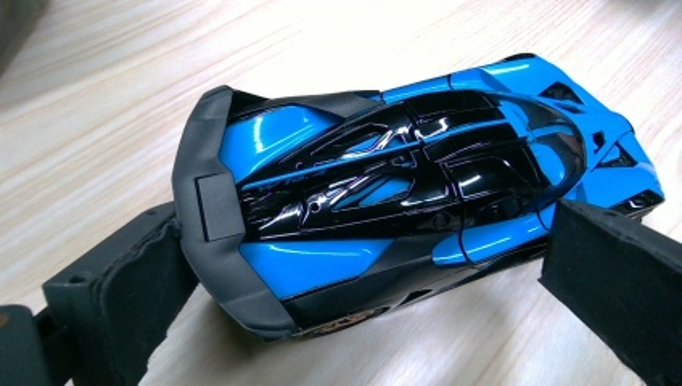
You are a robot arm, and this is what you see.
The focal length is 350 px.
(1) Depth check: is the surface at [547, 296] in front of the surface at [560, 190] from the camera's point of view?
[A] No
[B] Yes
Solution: [A]
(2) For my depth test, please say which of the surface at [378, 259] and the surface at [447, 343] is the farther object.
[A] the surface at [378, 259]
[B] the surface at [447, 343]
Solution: [B]
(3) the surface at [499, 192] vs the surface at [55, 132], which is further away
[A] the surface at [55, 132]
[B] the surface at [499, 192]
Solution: [A]
